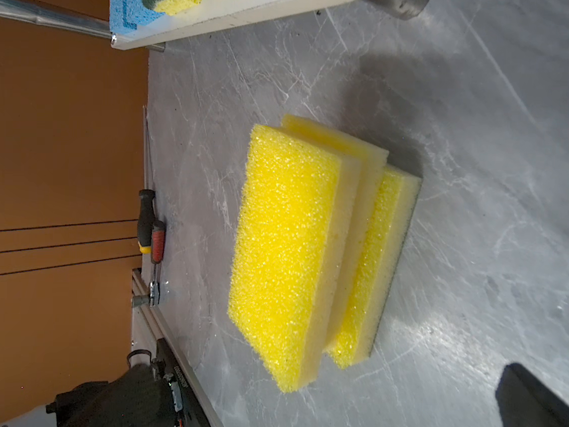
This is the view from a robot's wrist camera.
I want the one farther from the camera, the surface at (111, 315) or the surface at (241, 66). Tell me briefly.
It would be the surface at (111, 315).
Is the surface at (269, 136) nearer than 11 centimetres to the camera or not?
No
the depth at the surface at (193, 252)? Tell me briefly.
The depth is 46.5 centimetres.
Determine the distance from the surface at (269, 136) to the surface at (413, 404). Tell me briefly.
~15.9 centimetres
